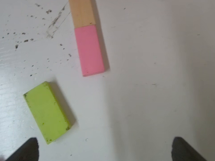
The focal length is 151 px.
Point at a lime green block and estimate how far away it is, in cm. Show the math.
Location: (47, 112)
Endpoints: (35, 87), (60, 136)
Size in the image = sqrt((60 - 35)^2 + (136 - 87)^2) = 55 px
Actual size ≈ 6.2 cm
Depth = focal length * actual size / size in the image = 151 * 6.2 / 55 = 17.0 cm
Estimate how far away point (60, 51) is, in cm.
20.4
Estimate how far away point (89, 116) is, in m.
0.192
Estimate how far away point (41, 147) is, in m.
0.180
